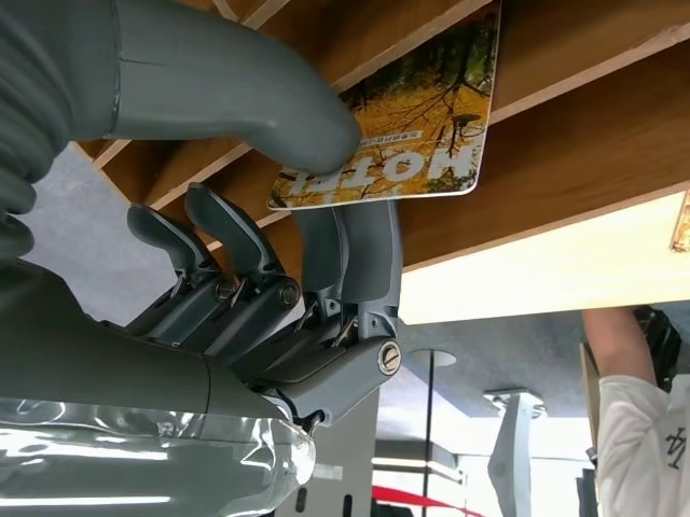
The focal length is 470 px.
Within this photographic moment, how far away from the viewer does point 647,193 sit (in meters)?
0.107

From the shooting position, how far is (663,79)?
11.6 cm

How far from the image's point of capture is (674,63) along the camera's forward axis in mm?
116

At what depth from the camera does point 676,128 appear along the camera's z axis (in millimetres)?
108

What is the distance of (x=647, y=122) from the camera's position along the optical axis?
11.5cm

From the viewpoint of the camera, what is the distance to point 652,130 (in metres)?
0.112

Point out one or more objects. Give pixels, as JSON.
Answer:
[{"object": "wooden holder", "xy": [595, 119]}, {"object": "card", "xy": [400, 119]}]

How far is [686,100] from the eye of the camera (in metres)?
0.109
